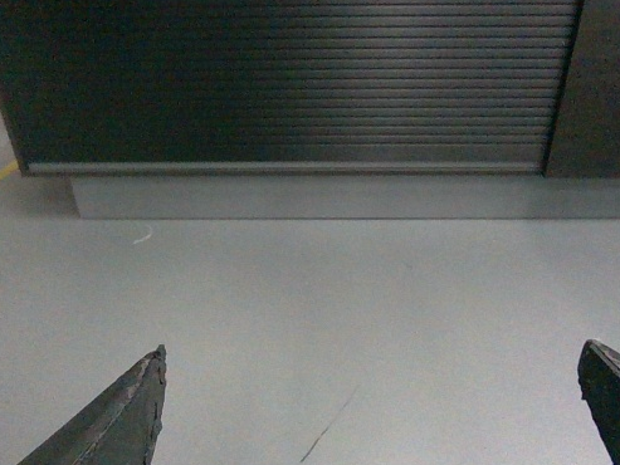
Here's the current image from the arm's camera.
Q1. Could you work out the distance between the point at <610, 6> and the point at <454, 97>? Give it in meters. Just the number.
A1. 0.35

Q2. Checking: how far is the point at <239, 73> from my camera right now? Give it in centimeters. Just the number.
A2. 119

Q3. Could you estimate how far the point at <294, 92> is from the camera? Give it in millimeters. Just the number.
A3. 1203

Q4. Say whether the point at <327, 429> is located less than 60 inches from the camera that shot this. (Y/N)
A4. Y.

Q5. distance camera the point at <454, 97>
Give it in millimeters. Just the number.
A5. 1176

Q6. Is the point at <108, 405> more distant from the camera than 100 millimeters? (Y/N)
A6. N.

